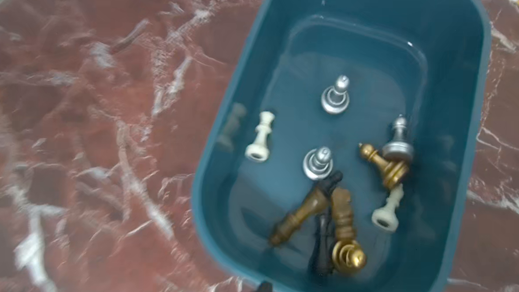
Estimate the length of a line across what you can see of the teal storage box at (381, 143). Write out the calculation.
Real size: about 16.7 cm
Edges: (222, 101), (471, 167)
Apparent size = sqrt((471 - 222)^2 + (167 - 101)^2) = 258 px
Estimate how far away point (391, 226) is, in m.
0.23
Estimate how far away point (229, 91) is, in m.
0.21
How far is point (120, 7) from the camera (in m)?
0.32
